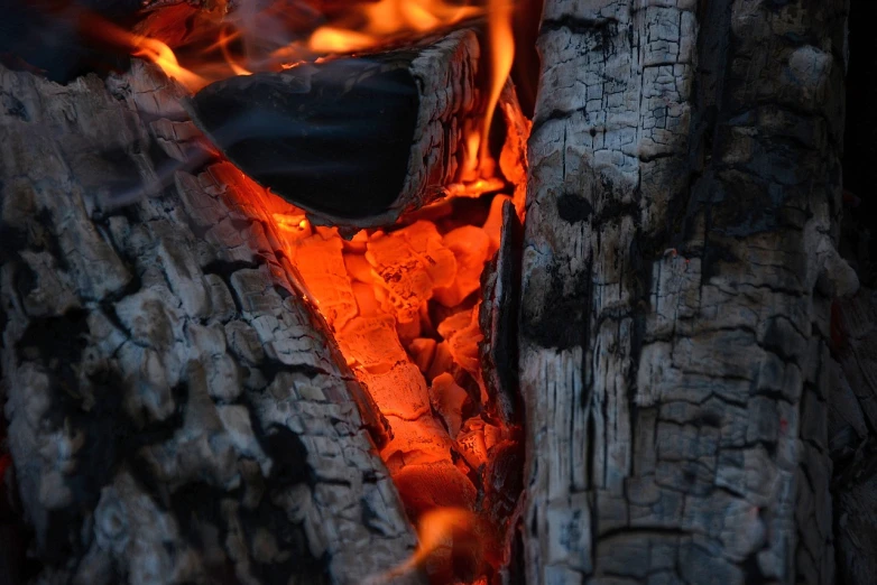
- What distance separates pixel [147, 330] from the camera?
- ~35.8 centimetres
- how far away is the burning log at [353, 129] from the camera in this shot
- ~37.8 centimetres
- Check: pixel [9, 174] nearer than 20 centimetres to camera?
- nope
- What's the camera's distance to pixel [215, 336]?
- ~36.4 centimetres
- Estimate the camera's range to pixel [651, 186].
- ~36.4 centimetres
